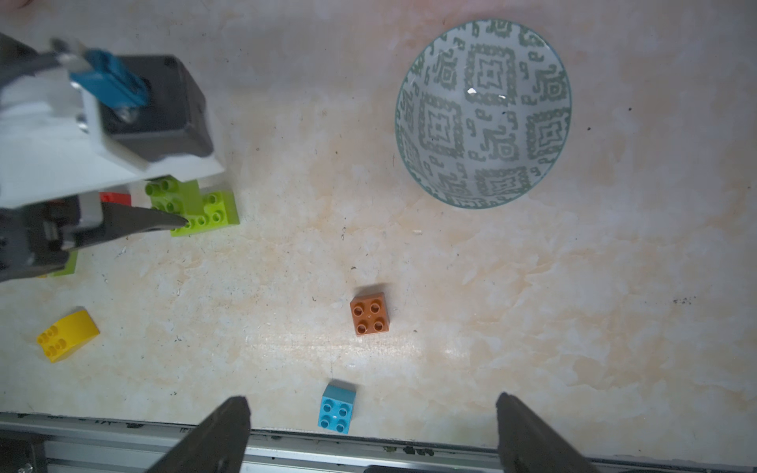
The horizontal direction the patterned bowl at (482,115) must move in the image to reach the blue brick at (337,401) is left.
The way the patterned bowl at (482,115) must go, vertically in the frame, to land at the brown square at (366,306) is down.
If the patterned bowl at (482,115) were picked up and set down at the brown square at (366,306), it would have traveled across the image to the left.
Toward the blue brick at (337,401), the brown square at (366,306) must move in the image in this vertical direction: down.
